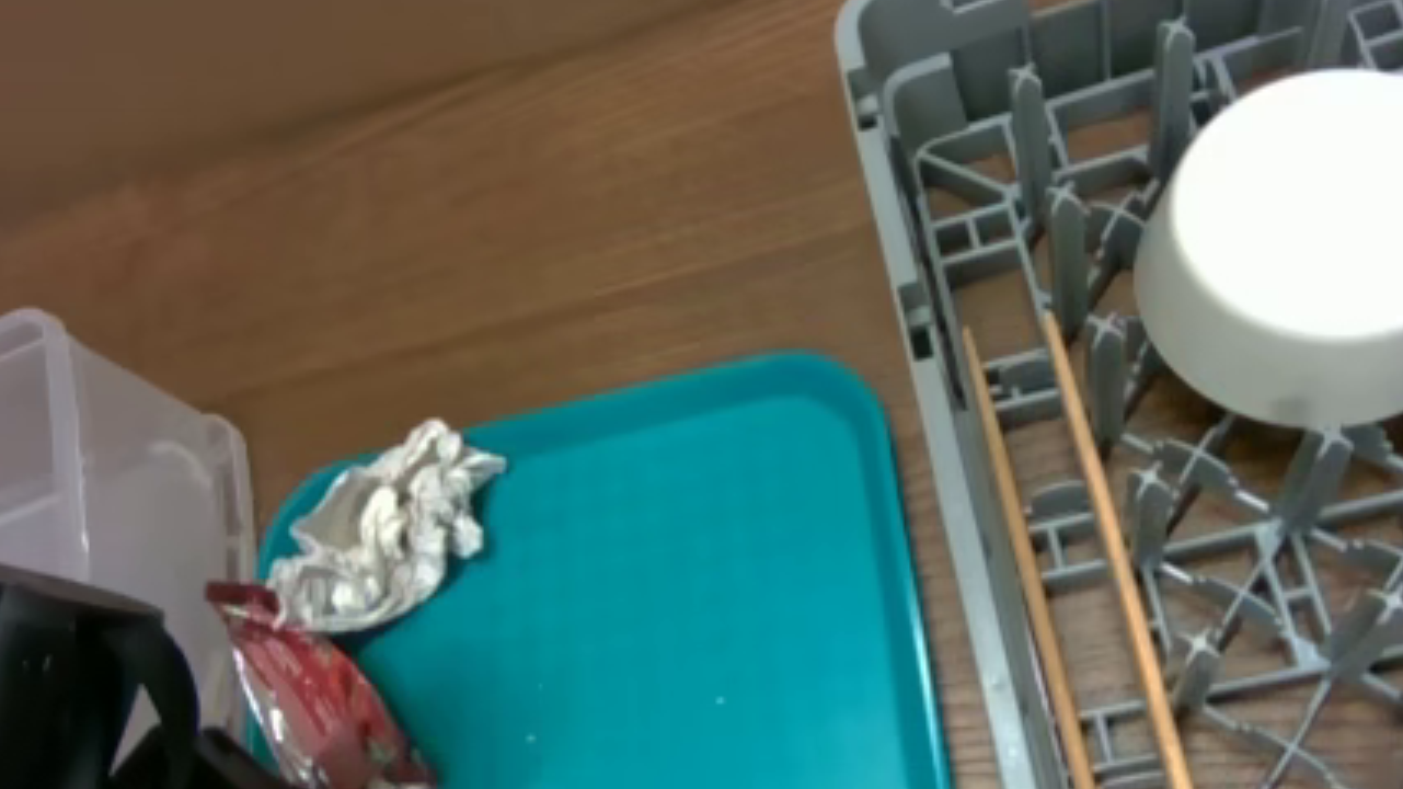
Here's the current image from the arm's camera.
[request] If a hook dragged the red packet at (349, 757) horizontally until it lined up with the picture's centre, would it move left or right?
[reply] Right
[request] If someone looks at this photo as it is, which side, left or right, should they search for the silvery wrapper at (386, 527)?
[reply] Left
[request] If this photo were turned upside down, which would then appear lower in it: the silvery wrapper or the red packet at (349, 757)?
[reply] The silvery wrapper
